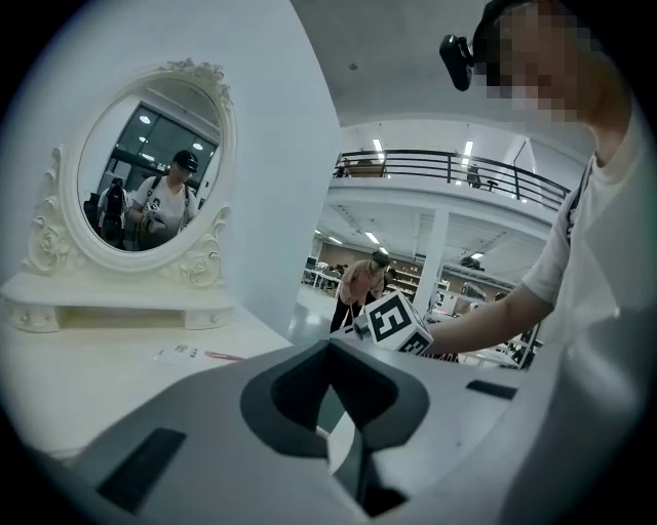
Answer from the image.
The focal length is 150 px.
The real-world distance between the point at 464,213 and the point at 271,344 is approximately 2946 millimeters.
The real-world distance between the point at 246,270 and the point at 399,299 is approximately 641 millimeters.
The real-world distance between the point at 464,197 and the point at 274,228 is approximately 2858 millimeters.
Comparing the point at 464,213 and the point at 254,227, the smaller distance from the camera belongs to the point at 254,227.
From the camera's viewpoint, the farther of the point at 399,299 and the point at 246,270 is the point at 246,270.
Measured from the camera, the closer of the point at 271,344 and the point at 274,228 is the point at 271,344.
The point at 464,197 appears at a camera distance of 1890 millimeters.
